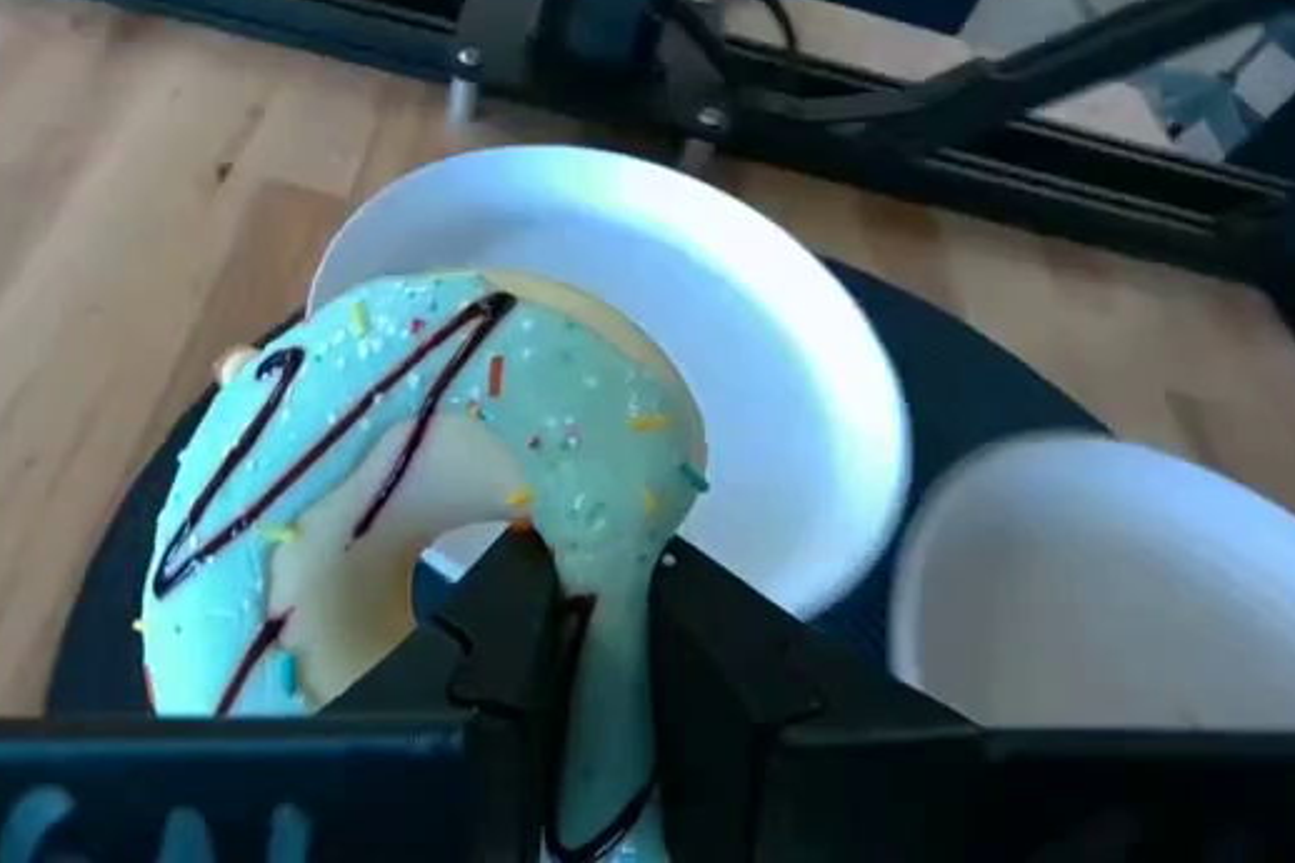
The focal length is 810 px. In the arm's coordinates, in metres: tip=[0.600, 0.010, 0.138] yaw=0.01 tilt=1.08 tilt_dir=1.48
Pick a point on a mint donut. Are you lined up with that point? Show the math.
Mint donut: at (426, 474)
Going straight down, the gripper lands at: (605, 562)
Gap right in the picture: about -0.025 m
Gap up in the picture: about 0.000 m
Picture right, in the arm's axes = (cos(yaw), sin(yaw)) = (cos(0.01), sin(0.01)) = (1.000, 0.010)
Picture up, in the arm's axes = (-sin(yaw), cos(yaw)) = (-0.010, 1.000)
Move = gap right * picture right + gap up * picture up = -0.025 * (1.000, 0.010) + 0.000 * (-0.010, 1.000) = (-0.025, 0.000) m
New position = tip + move = (0.600, 0.010) + (-0.025, 0.000) = (0.575, 0.010) m
Length of the move = sqrt((-0.025)^2 + 0.000^2) = 0.025 m
Lined up (within 0.02 m)? 0.025 >= 0.02, so no
